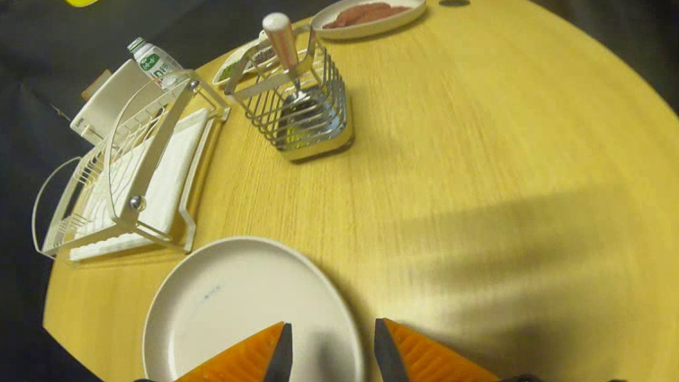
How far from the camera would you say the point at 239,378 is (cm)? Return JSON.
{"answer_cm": 8.0}
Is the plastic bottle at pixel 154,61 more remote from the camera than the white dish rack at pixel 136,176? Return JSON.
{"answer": true}
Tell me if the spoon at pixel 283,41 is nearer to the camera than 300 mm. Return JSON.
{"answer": true}
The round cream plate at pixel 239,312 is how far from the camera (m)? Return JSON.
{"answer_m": 0.201}
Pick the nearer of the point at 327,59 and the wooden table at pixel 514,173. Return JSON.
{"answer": "wooden table at pixel 514,173"}
